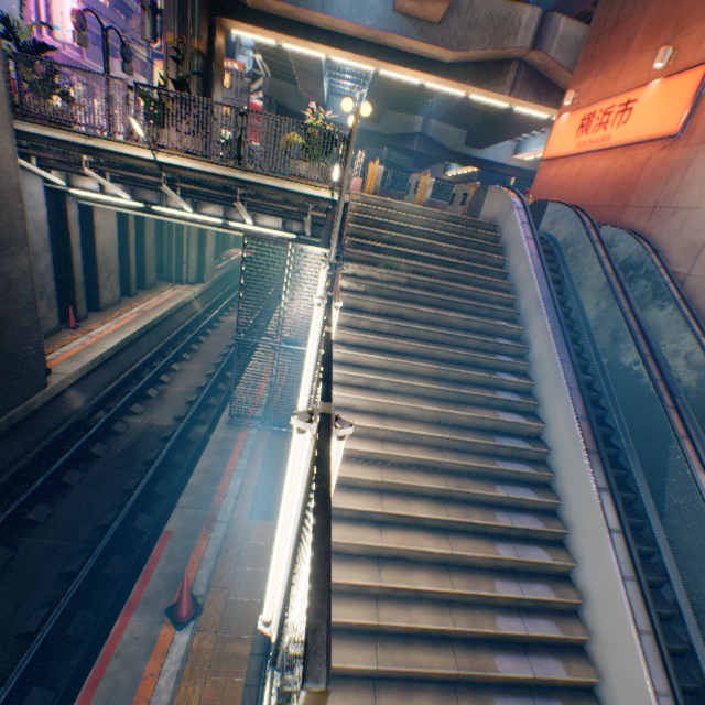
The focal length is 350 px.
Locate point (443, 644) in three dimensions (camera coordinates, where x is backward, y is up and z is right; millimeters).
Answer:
(-4551, -3776, 1173)

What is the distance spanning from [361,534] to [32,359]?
357 inches

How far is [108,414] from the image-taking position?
1006cm

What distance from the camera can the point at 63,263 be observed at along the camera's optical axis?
1216cm

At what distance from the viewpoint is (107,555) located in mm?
6777

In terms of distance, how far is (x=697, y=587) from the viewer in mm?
5332

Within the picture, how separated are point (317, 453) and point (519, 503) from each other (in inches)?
212

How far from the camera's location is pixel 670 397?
6.49 m

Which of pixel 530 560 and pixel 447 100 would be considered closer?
pixel 530 560

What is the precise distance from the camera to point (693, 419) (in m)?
7.54

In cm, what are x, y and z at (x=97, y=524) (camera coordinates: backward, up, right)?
(-740, -362, -535)

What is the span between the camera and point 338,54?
56.3ft

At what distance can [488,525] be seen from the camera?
5.35 m

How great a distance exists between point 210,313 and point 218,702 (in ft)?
59.3

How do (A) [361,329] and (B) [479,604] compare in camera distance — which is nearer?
(B) [479,604]

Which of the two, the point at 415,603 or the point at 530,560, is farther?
the point at 530,560

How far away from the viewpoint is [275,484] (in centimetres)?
782

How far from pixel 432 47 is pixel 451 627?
20.8 meters

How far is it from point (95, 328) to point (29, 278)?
516 cm

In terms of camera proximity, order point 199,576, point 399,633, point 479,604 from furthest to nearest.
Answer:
point 199,576, point 479,604, point 399,633

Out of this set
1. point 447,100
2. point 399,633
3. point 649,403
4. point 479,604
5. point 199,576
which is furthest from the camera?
point 447,100

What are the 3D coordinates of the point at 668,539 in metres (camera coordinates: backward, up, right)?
(-5.85, -3.10, 5.24)

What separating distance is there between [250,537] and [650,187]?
13670mm
